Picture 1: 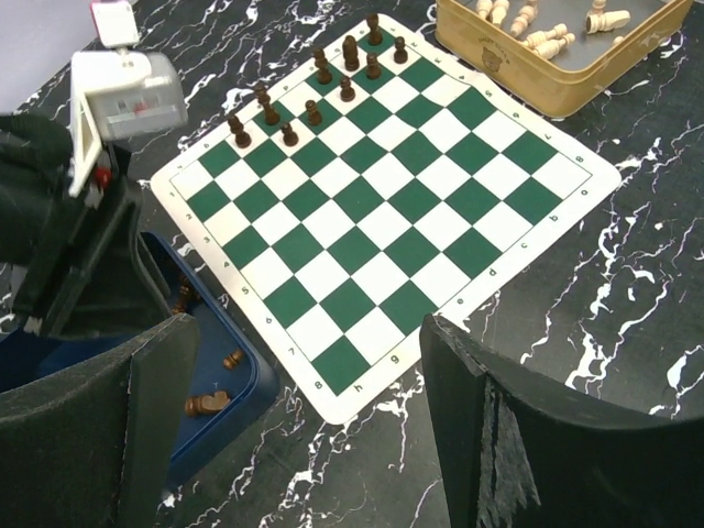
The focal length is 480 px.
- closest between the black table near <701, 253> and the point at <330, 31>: the black table near <701, 253>
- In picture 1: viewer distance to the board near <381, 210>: 448 mm
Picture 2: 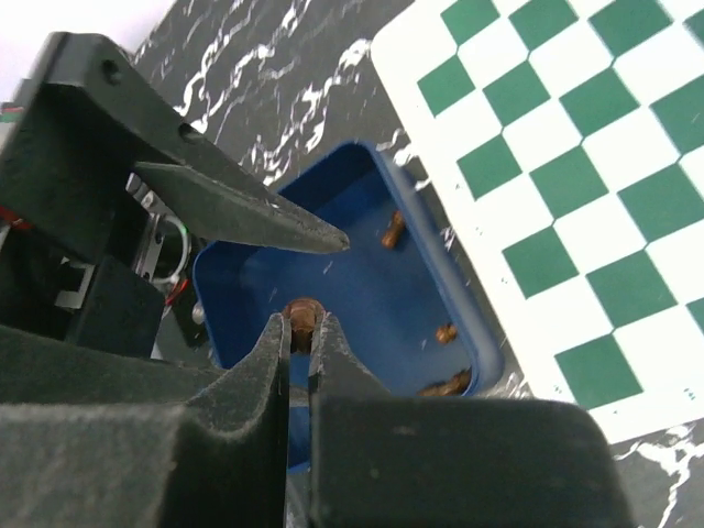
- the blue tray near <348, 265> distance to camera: 378 mm
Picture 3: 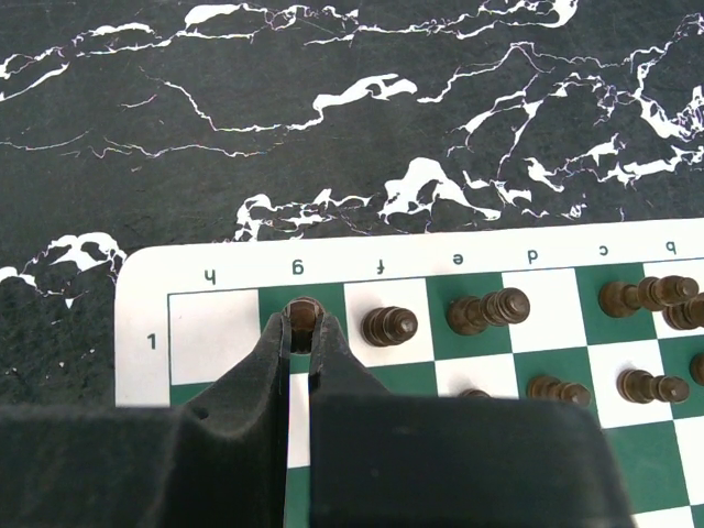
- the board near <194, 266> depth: 199 mm
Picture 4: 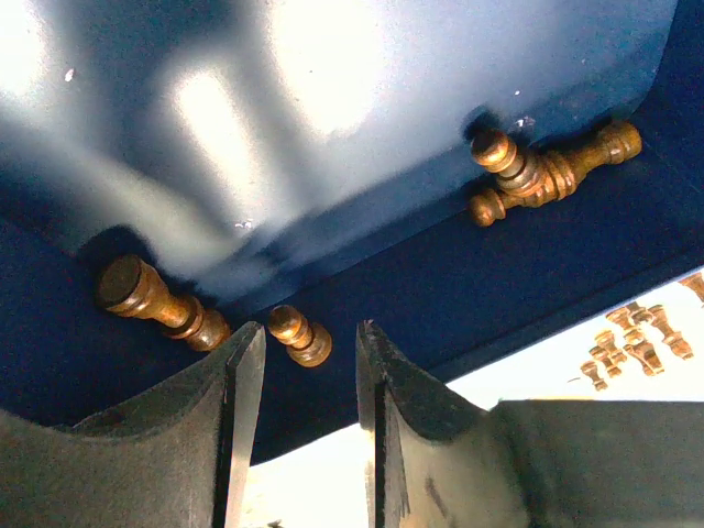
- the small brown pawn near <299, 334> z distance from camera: 154 mm
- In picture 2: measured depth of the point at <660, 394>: 270 mm
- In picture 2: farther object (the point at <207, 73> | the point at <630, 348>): the point at <207, 73>
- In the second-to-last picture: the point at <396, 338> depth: 172 mm
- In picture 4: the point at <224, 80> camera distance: 108 mm
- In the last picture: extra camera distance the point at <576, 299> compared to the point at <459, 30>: 31 mm
